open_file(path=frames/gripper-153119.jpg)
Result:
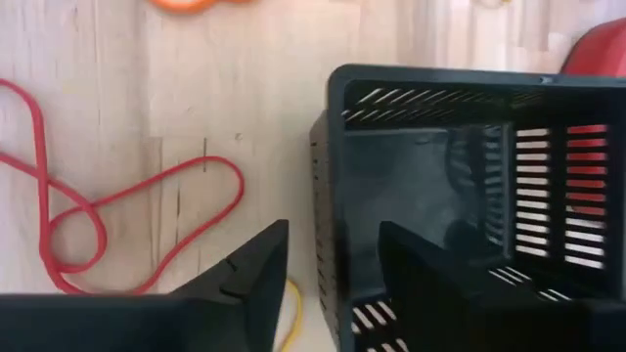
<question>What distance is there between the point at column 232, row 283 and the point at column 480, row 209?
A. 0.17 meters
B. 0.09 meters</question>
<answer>A</answer>
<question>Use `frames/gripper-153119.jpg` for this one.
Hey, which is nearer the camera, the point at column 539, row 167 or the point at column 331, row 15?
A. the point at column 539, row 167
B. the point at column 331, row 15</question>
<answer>B</answer>
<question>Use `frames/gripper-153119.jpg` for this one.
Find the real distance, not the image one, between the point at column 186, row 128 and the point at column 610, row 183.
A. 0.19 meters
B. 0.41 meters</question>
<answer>A</answer>
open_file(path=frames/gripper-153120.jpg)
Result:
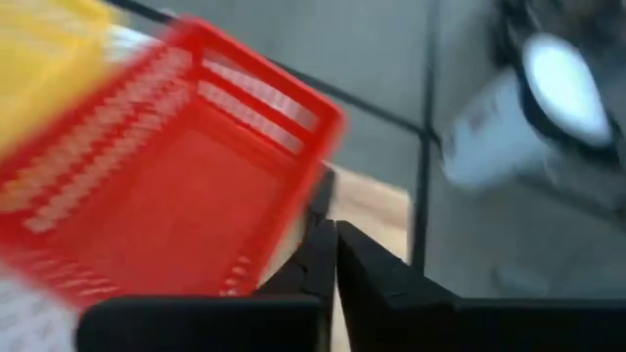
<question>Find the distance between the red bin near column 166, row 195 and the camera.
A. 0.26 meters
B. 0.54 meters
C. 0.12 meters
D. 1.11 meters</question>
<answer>A</answer>
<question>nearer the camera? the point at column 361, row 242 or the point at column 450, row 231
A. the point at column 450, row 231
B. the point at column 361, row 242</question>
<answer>B</answer>
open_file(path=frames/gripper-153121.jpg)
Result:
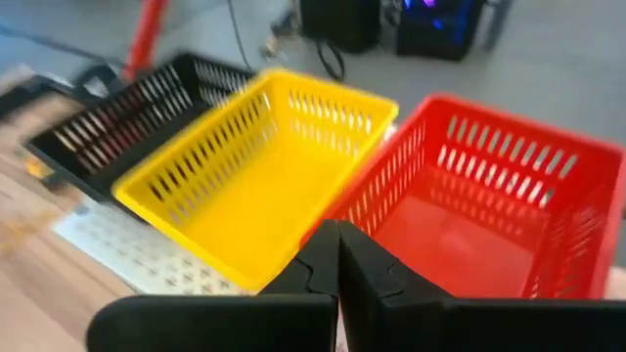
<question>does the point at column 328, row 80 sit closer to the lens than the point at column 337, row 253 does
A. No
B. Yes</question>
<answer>A</answer>
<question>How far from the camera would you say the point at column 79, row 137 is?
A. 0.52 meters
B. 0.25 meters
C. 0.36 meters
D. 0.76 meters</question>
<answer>B</answer>
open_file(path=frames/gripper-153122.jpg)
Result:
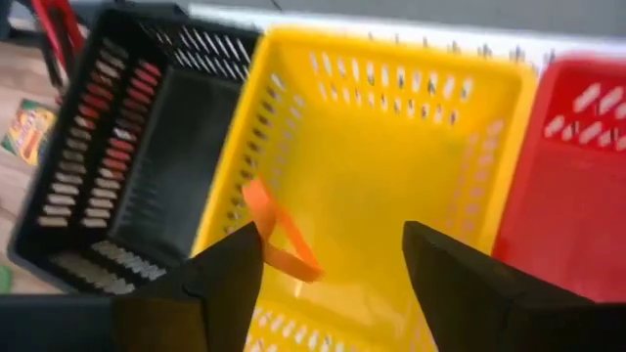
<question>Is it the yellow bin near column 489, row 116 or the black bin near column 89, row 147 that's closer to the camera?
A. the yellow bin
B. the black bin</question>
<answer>A</answer>
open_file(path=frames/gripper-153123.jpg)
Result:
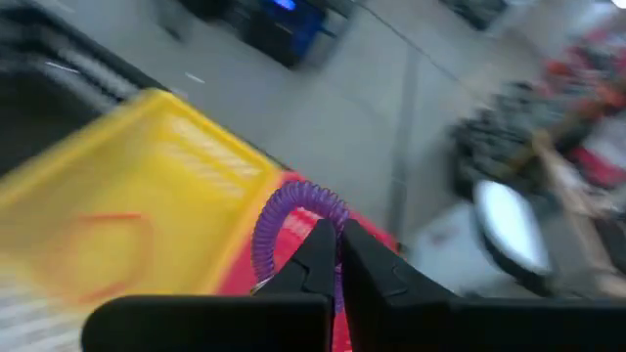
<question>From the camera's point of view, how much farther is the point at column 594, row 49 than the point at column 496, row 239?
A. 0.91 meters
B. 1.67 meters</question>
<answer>A</answer>
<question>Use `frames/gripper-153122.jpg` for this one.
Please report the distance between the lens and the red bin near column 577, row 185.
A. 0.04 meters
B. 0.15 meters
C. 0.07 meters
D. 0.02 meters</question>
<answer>B</answer>
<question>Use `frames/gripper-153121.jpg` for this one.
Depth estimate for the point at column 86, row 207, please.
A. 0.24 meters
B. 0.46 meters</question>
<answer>A</answer>
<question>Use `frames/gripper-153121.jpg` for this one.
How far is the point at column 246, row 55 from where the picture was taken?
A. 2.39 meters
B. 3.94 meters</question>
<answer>A</answer>
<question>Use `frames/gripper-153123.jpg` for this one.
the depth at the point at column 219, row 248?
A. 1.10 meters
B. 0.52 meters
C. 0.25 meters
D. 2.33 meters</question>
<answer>C</answer>
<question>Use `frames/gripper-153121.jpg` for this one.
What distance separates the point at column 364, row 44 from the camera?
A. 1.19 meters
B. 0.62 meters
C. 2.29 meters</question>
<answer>C</answer>
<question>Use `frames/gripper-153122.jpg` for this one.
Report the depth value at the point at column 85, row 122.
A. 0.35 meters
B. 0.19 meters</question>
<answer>B</answer>
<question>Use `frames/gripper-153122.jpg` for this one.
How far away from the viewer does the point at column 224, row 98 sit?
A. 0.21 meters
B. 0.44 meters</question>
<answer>A</answer>
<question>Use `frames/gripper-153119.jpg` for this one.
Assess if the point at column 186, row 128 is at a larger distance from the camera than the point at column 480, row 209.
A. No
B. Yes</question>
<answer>A</answer>
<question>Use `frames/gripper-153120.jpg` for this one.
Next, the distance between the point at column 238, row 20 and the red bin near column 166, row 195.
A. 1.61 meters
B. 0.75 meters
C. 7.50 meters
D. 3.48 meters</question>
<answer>A</answer>
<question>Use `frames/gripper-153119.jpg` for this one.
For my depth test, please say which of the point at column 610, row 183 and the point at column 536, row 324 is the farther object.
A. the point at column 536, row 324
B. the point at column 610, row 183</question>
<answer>B</answer>
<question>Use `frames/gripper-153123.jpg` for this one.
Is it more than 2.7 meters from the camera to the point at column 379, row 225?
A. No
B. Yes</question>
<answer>A</answer>
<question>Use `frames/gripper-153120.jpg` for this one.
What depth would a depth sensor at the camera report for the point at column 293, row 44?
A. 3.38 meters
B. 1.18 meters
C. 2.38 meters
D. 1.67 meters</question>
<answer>D</answer>
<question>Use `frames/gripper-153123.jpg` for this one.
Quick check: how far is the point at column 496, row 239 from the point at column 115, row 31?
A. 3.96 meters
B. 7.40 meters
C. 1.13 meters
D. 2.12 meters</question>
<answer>D</answer>
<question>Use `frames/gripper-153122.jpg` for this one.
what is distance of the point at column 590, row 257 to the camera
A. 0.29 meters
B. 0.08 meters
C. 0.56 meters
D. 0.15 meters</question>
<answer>D</answer>
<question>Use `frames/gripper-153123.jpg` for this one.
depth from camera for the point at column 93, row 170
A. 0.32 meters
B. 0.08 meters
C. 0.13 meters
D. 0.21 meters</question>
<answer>D</answer>
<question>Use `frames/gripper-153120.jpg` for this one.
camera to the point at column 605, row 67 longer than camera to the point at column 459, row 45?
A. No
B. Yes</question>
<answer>A</answer>
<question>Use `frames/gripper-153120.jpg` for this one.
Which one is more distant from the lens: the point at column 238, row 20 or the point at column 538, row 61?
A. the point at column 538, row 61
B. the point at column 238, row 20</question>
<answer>B</answer>
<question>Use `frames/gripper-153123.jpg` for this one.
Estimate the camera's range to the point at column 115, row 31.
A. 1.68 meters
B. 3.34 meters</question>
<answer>A</answer>
